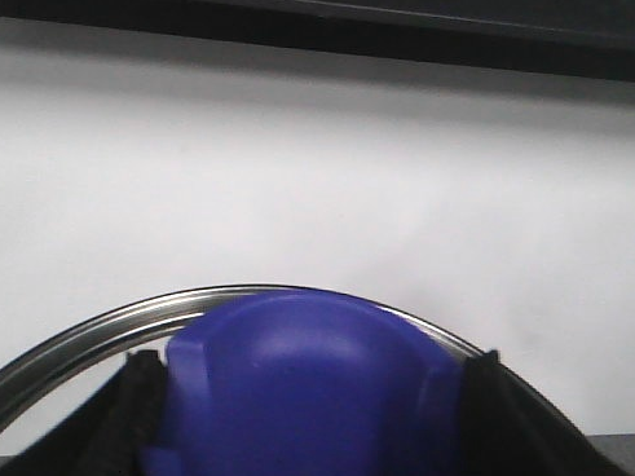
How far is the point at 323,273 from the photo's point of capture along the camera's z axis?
425 mm

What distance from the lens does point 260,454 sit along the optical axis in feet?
0.353

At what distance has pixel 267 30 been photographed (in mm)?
291

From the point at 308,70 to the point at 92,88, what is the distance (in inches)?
4.69

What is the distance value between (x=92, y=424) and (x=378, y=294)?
0.362m

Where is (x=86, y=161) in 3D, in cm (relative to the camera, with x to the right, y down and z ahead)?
(-13.1, -4.4, 36.2)

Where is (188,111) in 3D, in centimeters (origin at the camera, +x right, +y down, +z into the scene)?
(-7.3, -7.2, 36.0)

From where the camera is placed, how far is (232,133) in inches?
14.59

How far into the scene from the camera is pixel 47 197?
367 mm

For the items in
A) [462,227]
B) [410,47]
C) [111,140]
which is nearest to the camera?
[410,47]

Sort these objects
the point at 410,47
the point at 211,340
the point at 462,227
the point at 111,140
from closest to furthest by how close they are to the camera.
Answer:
the point at 211,340, the point at 410,47, the point at 111,140, the point at 462,227

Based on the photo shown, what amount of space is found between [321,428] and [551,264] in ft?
1.244

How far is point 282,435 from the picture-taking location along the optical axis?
0.363ft

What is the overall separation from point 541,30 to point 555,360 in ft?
0.914

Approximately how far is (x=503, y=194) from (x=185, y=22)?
0.239 meters

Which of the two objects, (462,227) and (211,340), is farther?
(462,227)

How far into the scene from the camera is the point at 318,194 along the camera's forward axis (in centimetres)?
39.9

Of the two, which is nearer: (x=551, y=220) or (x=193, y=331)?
(x=193, y=331)

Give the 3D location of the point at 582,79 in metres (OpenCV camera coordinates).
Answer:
(0.166, -0.099, 0.399)

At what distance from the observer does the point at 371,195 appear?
15.98 inches

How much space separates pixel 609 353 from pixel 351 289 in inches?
8.73

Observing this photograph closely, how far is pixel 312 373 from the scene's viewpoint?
12.0cm

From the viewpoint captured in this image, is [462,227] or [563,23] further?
[462,227]
